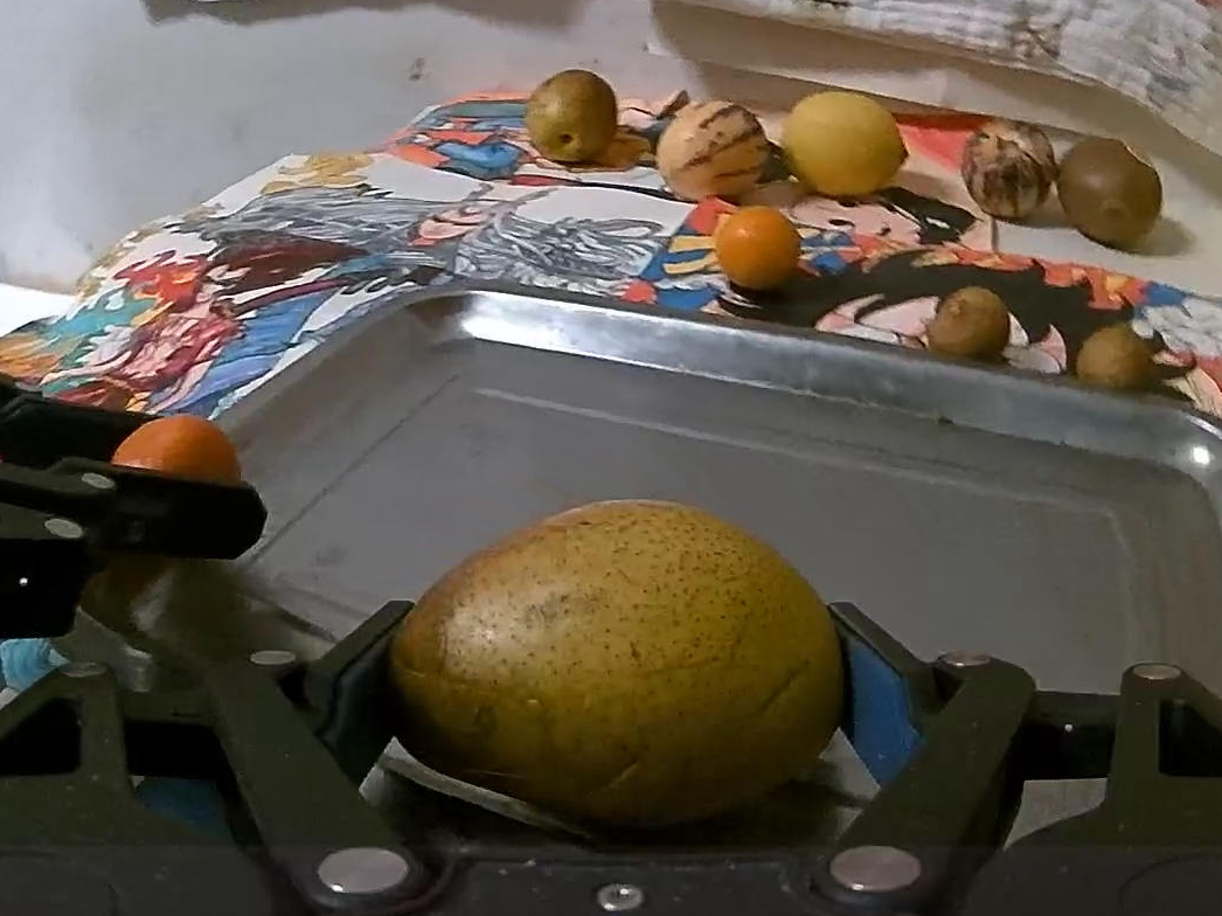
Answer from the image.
Suppose the metal tray near (1075,533) moved straight down the image without any sideways drift. Would it end up in the right half of the frame?
a. no
b. yes

b.

Drag the metal tray near (1075,533) horizontally toward the nearest side edge of the frame. Which of its sides is at the back, right or left?
a. right
b. left

b.

If a waterline drawn on the image rose steadily from its bottom edge, which of the striped round fruit near (712,148) or the large greenish-brown fruit near (626,660) would it reach last?
a. the large greenish-brown fruit
b. the striped round fruit

b.

